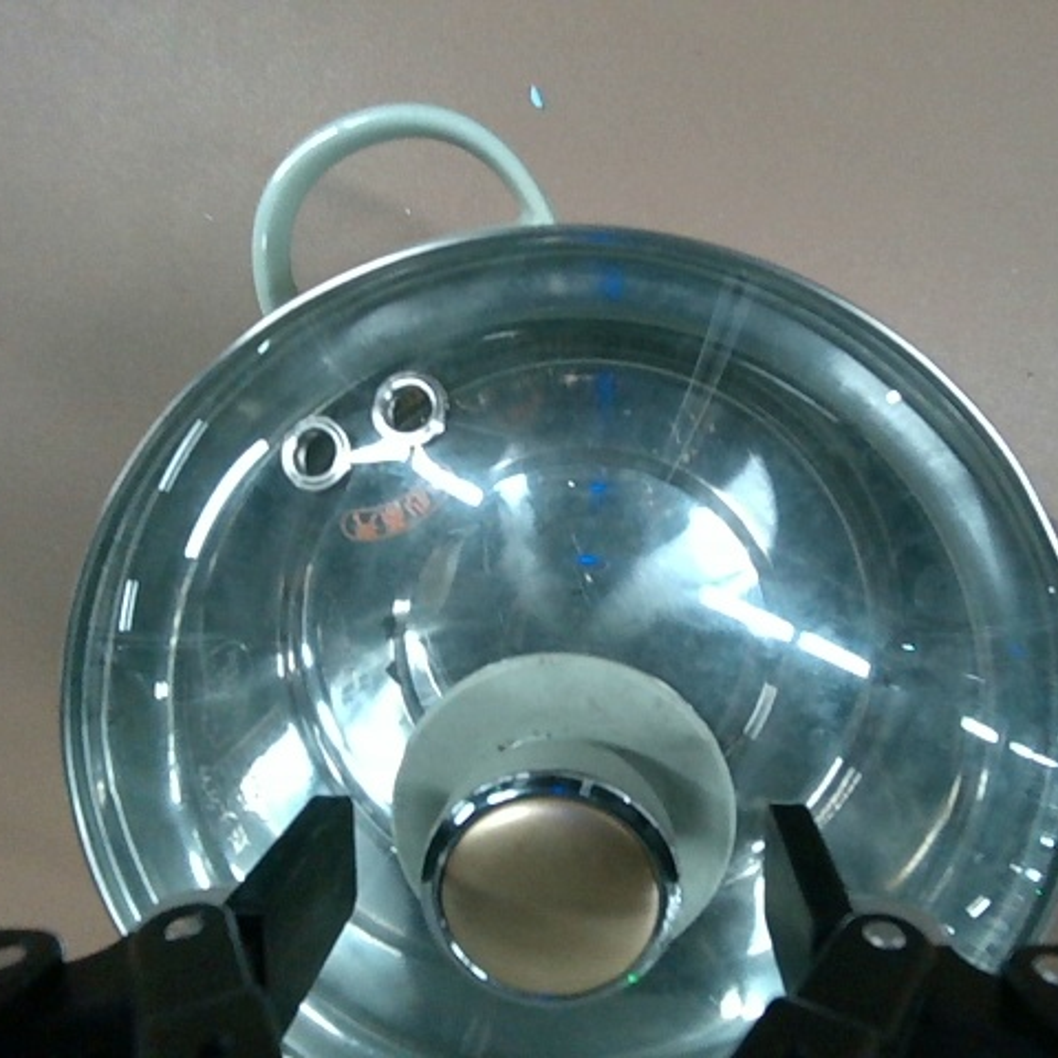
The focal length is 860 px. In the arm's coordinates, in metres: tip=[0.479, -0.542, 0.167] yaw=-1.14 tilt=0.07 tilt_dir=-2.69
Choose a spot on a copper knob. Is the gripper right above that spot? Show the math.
Copper knob: pixel (556, 891)
Spot straight below the gripper: (559, 861)
Offset right in the picture ~ 0.002 m
Offset up in the picture ~ 0.006 m, after correcting for the viewing angle (in raw pixels, the point is below the landing spot)
Picture right, in the arm's axes = (cos(yaw), sin(yaw)) = (cos(-1.14), sin(-1.14)) = (0.418, -0.909)
Picture up, in the arm's axes = (-sin(yaw), cos(yaw)) = (0.909, 0.418)
Move = offset right * picture right + offset up * picture up = 0.002 * (0.418, -0.909) + 0.006 * (0.909, 0.418) = (0.006, 0.001) m
Target = tip + move = (0.479, -0.542) + (0.006, 0.001) = (0.485, -0.541) m
Length of the move = sqrt(0.006**2 + 0.001**2) = 0.006 m
Lined up (within 0.02 m)? 0.006 < 0.02, so yes
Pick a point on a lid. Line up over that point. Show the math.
Lid: pixel (607, 508)
Spot straight below the gripper: (559, 861)
Offset right in the picture ~ 0.010 m
Offset up in the picture ~ 0.057 m
Picture right, in the arm's axes = (cos(yaw), sin(yaw)) = (cos(-1.14), sin(-1.14)) = (0.418, -0.909)
Picture up, in the arm's axes = (-sin(yaw), cos(yaw)) = (0.909, 0.418)
Move = offset right * picture right + offset up * picture up = 0.010 * (0.418, -0.909) + 0.057 * (0.909, 0.418) = (0.056, 0.015) m
Target = tip + move = (0.479, -0.542) + (0.056, 0.015) = (0.535, -0.527) m
Length of the move = sqrt(0.056**2 + 0.015**2) = 0.058 m
Lined up already (within 0.02 m)? 0.058 >= 0.02, so no
